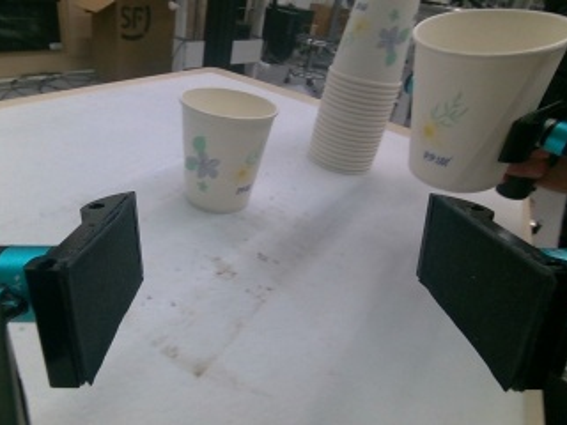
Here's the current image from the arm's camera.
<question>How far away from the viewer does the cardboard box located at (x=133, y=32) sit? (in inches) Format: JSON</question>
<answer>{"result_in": 90.9}</answer>
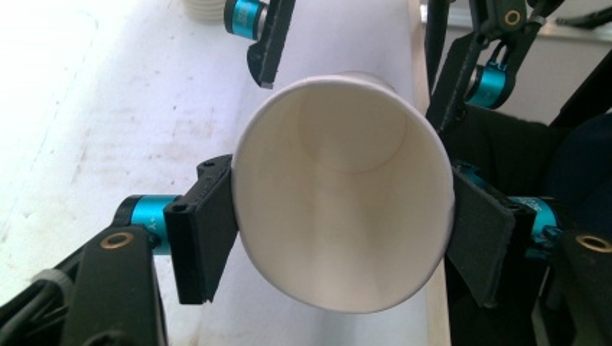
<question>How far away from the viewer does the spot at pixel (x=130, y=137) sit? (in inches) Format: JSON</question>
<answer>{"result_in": 10.0}</answer>
